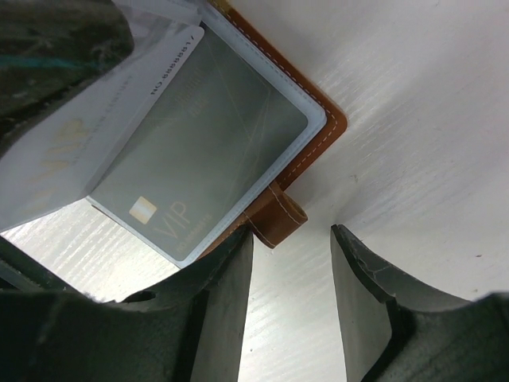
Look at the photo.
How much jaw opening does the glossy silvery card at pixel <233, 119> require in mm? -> 51 mm
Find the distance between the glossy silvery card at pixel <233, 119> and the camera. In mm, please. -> 128 mm
